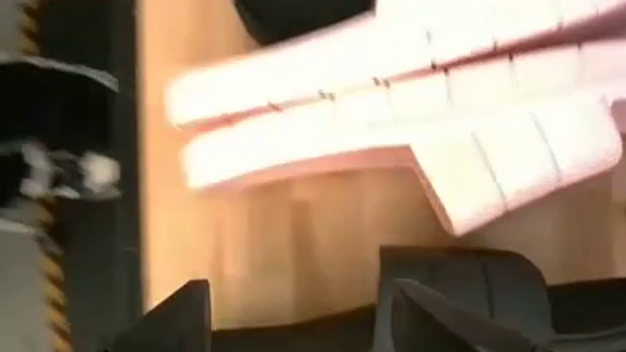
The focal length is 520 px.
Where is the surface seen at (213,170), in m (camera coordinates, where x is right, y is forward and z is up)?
(-0.048, 0.251, 0.003)

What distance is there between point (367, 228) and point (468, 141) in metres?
0.108

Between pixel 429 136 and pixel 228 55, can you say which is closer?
pixel 429 136

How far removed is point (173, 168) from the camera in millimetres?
330

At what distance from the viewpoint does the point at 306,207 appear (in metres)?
0.317

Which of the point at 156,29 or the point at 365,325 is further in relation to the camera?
the point at 156,29

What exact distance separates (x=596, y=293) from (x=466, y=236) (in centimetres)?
7.8

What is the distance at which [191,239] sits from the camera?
0.325 m

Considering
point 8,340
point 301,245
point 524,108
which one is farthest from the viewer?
point 8,340

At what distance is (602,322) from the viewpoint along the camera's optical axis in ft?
0.730

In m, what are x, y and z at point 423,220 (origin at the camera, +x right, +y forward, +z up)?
(0.063, 0.307, -0.026)

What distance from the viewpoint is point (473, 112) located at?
0.713 ft

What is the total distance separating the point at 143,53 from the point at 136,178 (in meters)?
0.082

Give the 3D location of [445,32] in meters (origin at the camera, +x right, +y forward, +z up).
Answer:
(0.053, 0.223, 0.058)

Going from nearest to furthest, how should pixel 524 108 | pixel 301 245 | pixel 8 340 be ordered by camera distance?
pixel 524 108 → pixel 301 245 → pixel 8 340

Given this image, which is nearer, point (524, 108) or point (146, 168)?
point (524, 108)

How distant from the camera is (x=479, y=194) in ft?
0.713

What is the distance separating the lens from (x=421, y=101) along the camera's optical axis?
0.225m

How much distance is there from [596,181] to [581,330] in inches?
4.24

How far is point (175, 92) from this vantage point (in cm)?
26.3

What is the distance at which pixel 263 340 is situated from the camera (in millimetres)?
256

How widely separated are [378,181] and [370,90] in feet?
0.297

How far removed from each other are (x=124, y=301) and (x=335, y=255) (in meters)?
0.142
